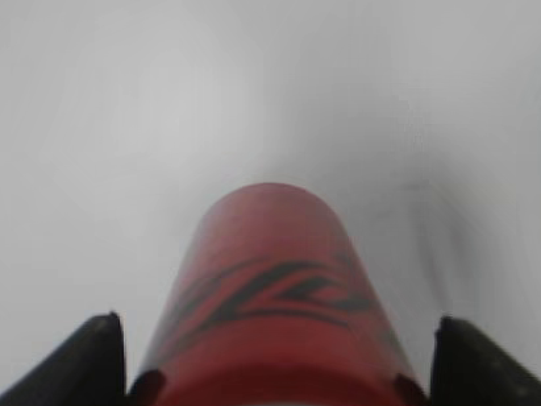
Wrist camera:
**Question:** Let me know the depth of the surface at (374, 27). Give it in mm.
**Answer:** 282 mm.

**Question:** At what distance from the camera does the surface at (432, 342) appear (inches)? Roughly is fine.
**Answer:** 12 in.

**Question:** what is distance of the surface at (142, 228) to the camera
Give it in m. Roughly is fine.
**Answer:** 0.29 m.

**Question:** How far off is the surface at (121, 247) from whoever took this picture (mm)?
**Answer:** 294 mm.

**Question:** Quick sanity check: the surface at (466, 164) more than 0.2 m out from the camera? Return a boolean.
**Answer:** True

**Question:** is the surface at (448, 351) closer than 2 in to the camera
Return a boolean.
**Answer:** False

